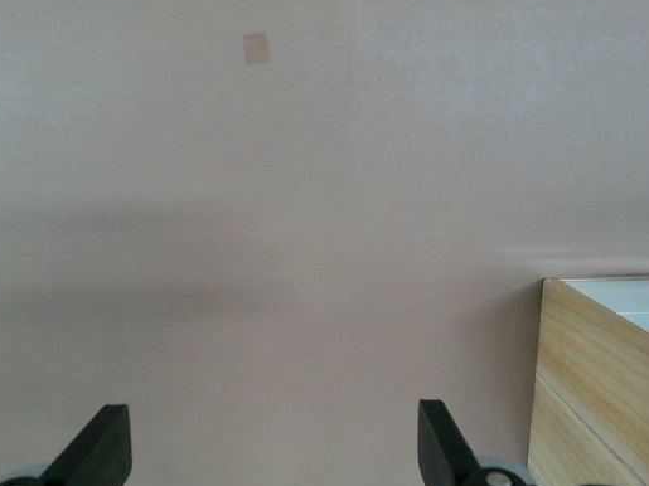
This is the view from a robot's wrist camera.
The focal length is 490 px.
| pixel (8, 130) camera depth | 49.5 centimeters |
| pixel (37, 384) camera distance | 55.9 centimeters |
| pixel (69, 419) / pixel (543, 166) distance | 61.3 centimeters |
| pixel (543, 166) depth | 53.0 centimeters |
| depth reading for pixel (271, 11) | 48.2 centimeters |
